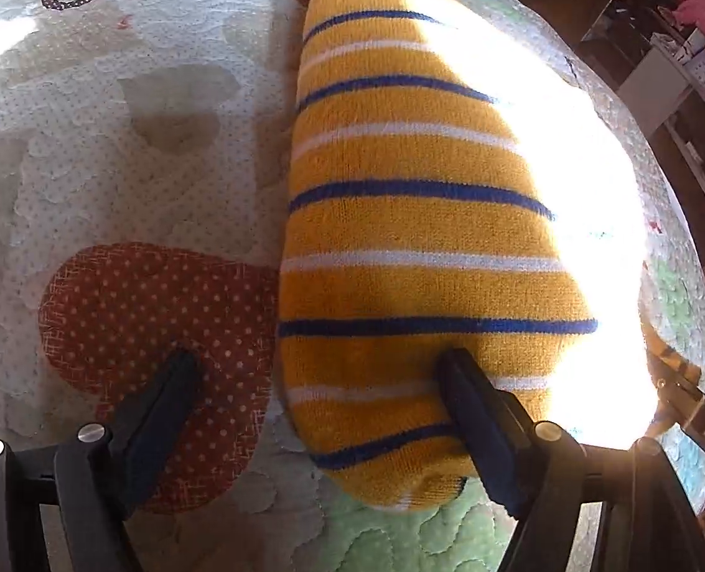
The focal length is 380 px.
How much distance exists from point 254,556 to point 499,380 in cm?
9.1

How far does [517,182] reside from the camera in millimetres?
118

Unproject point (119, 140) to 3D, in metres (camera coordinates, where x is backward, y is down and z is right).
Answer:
(-0.138, -0.064, -0.103)

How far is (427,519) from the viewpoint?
11.8 cm

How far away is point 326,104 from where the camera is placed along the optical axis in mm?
126

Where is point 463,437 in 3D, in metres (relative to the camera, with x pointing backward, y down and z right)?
(-0.094, 0.041, 0.030)

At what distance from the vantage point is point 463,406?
0.309ft

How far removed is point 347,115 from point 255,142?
0.059 metres

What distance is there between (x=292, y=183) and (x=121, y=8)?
217mm

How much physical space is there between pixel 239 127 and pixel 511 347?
5.81 inches

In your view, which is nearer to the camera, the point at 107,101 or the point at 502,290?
the point at 502,290

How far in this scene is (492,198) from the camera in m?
0.114

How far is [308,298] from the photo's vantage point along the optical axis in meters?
0.112

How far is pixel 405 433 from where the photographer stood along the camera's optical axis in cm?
9.8

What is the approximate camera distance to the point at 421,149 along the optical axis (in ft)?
0.381

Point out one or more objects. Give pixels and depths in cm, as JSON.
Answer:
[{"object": "small sweater", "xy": [423, 208], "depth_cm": 11.2}, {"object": "heart-patterned quilt", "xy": [74, 133], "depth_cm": 13.1}]

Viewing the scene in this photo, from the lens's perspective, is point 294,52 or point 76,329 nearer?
point 76,329

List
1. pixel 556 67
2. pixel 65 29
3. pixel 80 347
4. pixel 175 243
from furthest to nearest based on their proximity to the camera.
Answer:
1. pixel 556 67
2. pixel 65 29
3. pixel 175 243
4. pixel 80 347
